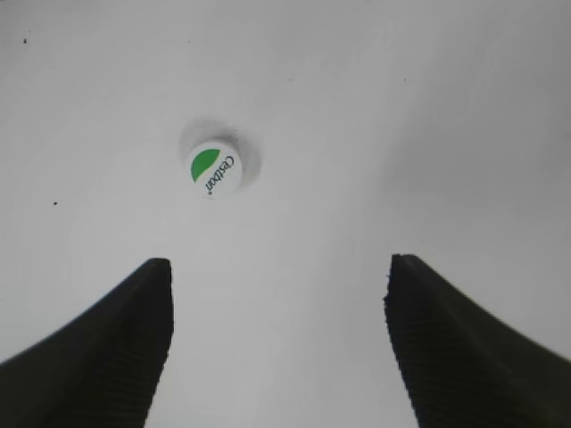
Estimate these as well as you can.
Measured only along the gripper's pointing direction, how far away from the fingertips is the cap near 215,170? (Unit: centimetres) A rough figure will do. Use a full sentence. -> Projected onto the approach axis, the distance from the fingertips to the cap near 215,170 comes to 11 centimetres.
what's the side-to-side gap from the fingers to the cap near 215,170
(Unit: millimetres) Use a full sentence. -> Relative to the jaws, the side-to-side position of the cap near 215,170 is 33 millimetres left.
